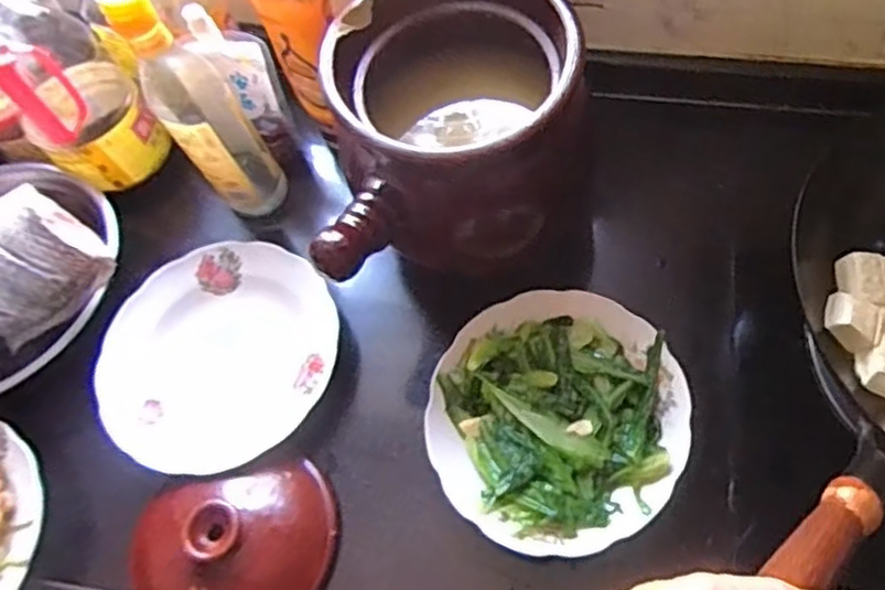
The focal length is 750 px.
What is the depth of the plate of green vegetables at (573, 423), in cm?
58.8
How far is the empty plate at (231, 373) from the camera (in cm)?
63.2
